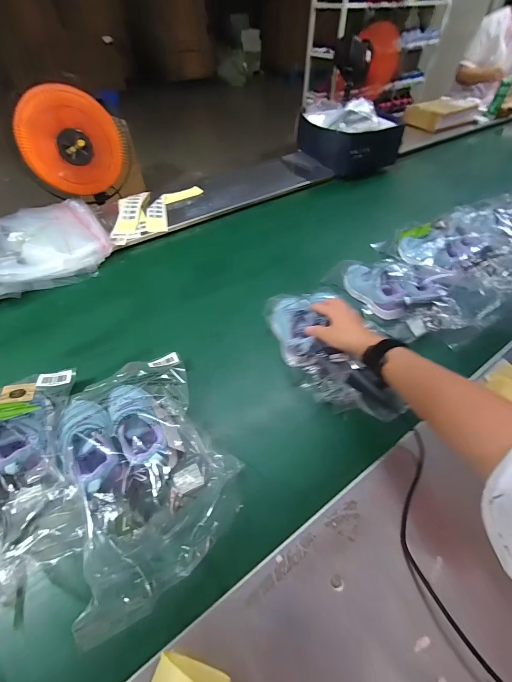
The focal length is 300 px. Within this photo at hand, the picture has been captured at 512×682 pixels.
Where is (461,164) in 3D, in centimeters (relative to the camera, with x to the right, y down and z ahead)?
(101.5, -87.1, 147.8)

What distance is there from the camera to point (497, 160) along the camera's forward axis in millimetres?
1446

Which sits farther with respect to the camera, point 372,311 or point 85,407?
point 372,311

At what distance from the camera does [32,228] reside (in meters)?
0.789

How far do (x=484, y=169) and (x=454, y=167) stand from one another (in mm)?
133

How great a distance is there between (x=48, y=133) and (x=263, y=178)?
649 millimetres

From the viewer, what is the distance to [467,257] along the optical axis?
67.1 cm

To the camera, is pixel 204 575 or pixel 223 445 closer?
pixel 204 575

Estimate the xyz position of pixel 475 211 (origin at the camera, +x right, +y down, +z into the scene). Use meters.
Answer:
(0.614, -0.362, 0.838)

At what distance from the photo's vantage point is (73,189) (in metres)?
0.943

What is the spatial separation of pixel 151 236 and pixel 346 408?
26.69 inches

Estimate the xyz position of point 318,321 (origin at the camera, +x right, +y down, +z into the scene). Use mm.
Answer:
(118, -36, 560)

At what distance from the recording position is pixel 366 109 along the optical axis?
112.4 centimetres

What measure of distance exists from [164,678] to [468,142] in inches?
79.15

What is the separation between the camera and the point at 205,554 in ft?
1.174

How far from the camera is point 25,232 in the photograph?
77.2 cm

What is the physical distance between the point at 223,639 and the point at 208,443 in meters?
0.217

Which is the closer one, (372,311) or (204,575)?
(204,575)

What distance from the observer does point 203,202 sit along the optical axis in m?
0.926

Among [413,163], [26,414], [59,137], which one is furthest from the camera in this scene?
[413,163]

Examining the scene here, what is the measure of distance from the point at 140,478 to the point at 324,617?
264 millimetres

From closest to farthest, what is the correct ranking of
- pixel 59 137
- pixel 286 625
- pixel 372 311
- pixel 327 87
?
1. pixel 286 625
2. pixel 372 311
3. pixel 59 137
4. pixel 327 87

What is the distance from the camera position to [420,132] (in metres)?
1.244
